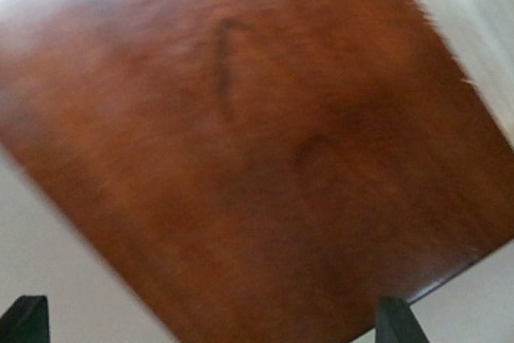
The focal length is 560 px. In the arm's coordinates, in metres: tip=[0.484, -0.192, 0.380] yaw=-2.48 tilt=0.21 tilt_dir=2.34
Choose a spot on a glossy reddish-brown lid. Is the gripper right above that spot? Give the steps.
Glossy reddish-brown lid: at (216, 95)
Where the gripper would land: (224, 117)
Offset right in the picture ~ -0.005 m
Offset up in the picture ~ 0.014 m
Picture right, in the arm's axes = (cos(yaw), sin(yaw)) = (cos(-2.48), sin(-2.48)) = (-0.789, -0.614)
Picture up, in the arm's axes = (-sin(yaw), cos(yaw)) = (0.614, -0.789)
Move = offset right * picture right + offset up * picture up = -0.005 * (-0.789, -0.614) + 0.014 * (0.614, -0.789) = (0.013, -0.008) m
Goal = tip + move = (0.484, -0.192) + (0.013, -0.008) = (0.497, -0.200) m
Length of the move = sqrt(0.013**2 + (-0.008)**2) = 0.015 m
Lined up (within 0.02 m)? 0.015 < 0.02, so yes
